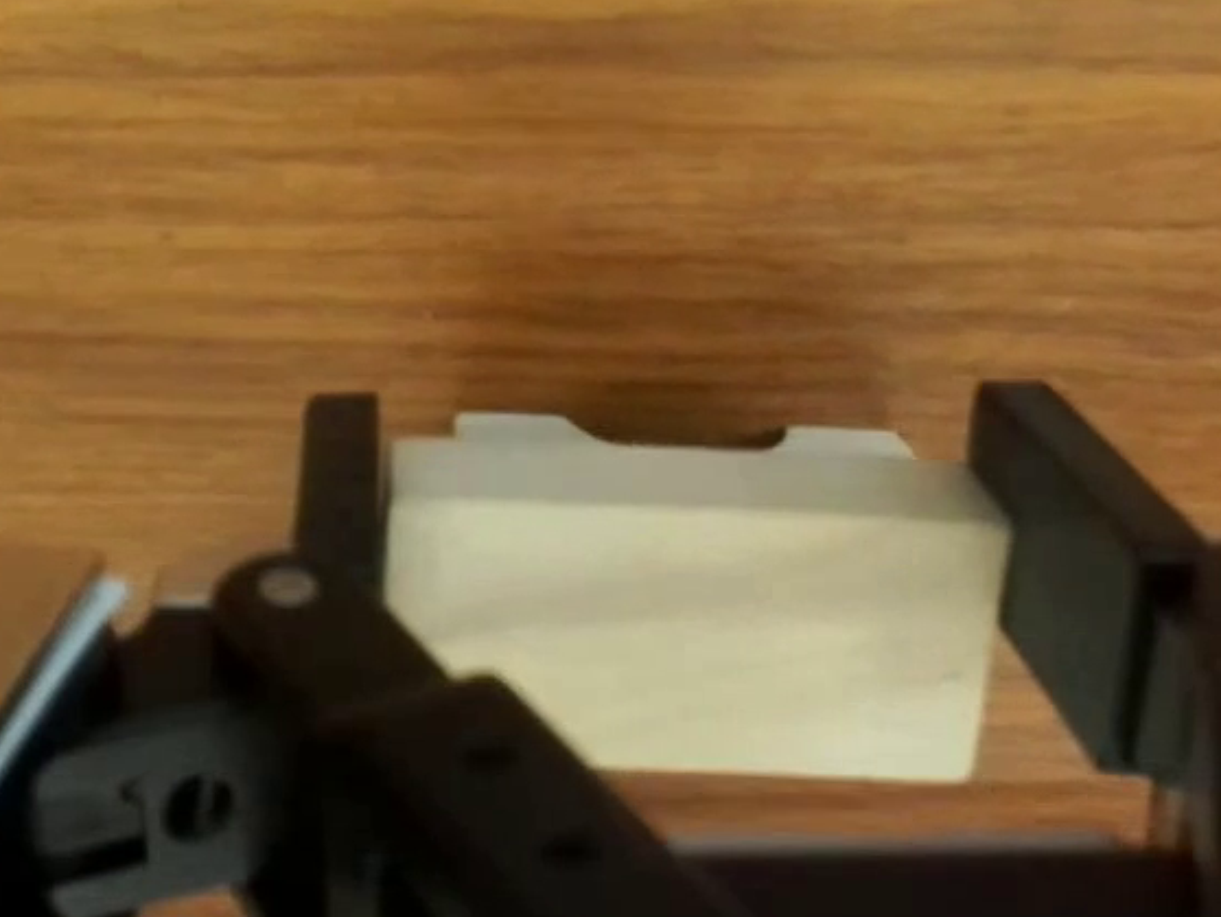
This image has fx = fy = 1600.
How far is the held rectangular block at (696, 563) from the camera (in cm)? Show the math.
True size ~ 3.4 cm
Edge pixels: (688, 770), (701, 446)
Apparent size = sqrt((701 - 688)**2 + (770 - 446)**2) = 324 px
Distance = focal length * true size / apparent size = 1600 * 3.4 / 324 = 16.8 cm
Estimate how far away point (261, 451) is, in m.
0.232
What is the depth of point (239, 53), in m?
0.216
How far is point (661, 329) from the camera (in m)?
0.226
